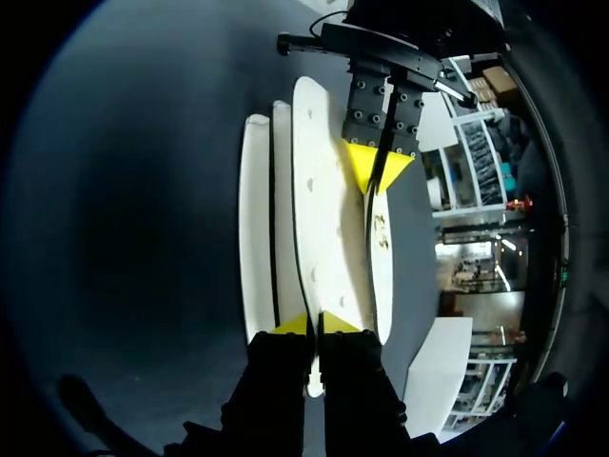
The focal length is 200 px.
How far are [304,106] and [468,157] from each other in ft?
8.758

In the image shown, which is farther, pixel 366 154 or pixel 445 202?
pixel 445 202

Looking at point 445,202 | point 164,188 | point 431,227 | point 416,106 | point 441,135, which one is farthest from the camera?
point 445,202

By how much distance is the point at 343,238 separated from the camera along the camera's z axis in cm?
13.0

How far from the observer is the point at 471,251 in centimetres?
292.4

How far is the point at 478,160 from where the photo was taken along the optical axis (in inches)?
66.64

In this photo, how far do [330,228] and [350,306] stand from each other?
0.054 metres

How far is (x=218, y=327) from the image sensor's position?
0.368 ft

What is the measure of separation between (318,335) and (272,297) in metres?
0.055

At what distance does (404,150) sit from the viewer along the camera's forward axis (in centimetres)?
13.4

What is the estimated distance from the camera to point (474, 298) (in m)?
2.714

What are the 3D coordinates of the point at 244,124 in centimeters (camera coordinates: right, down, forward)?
(-5.7, -9.1, 13.8)

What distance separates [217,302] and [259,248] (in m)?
0.048

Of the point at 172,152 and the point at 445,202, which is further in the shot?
the point at 445,202

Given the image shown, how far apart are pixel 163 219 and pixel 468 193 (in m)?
2.788

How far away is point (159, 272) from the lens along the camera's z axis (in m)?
0.090

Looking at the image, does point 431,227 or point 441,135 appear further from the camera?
point 431,227

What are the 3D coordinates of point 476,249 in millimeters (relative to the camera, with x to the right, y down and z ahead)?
(2992, 241, 2852)

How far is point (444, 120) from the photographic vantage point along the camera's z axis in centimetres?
37.5

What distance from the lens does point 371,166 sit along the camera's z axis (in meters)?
0.142

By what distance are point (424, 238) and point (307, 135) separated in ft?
1.578

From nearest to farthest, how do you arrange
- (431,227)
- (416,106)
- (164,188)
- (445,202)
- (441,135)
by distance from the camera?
(164,188)
(416,106)
(441,135)
(431,227)
(445,202)

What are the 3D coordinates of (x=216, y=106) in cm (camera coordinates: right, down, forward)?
(-7.6, -10.1, 11.9)
